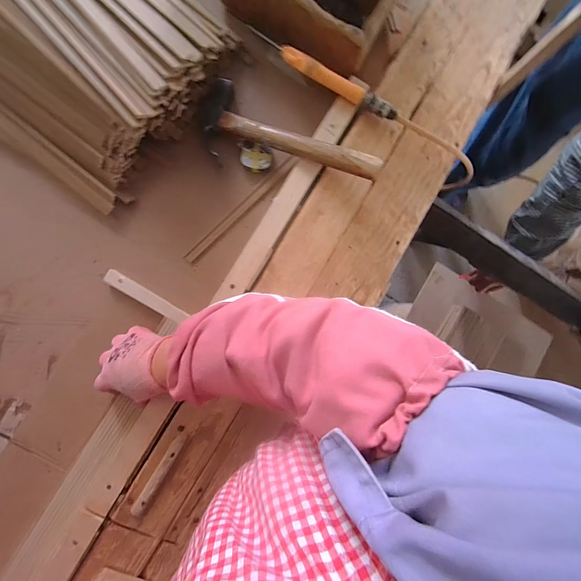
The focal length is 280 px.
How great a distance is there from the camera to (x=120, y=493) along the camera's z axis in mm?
376

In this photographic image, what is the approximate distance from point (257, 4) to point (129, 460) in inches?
26.22

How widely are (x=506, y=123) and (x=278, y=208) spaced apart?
2.456 feet

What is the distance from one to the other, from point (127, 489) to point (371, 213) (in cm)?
52.0

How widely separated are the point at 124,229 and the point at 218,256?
0.144 metres

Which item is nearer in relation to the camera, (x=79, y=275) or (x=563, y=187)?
(x=79, y=275)

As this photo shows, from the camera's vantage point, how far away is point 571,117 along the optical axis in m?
0.623

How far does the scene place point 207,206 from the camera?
1.454ft

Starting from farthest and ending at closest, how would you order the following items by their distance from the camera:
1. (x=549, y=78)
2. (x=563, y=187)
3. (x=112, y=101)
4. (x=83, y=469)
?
(x=549, y=78)
(x=563, y=187)
(x=83, y=469)
(x=112, y=101)

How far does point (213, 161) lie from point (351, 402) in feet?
1.349

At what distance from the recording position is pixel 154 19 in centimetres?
36.4

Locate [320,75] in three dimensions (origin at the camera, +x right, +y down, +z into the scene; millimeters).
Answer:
(43, -305, 401)

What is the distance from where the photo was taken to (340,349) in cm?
20.0

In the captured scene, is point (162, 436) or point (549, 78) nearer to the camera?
point (162, 436)

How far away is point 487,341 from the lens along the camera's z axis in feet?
2.784

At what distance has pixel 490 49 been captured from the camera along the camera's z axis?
1.556 ft

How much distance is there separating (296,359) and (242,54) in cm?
49.2

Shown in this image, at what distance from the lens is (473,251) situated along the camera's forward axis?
0.596 metres

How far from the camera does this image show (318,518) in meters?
0.174

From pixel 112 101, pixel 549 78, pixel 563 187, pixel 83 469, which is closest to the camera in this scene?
pixel 112 101

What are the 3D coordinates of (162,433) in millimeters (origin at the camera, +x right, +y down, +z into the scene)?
(-175, 196, 387)

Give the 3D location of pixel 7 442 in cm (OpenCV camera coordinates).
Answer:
(-39.2, 21.1, 39.2)
